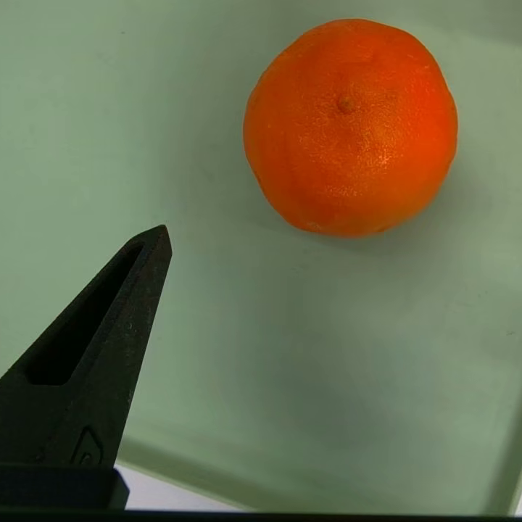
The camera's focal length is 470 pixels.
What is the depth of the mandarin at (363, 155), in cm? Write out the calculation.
Actual size ≈ 6.7 cm
Opposite edges: (304, 33), (396, 224)
Size in the image = √((396 - 304)² + (224 - 33)²) = 212 px
Depth = focal length × actual size / size in the image = 470 × 6.7 / 212 = 14.9 cm
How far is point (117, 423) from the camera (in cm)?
8.8
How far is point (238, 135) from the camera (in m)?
0.215
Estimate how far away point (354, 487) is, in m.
0.216
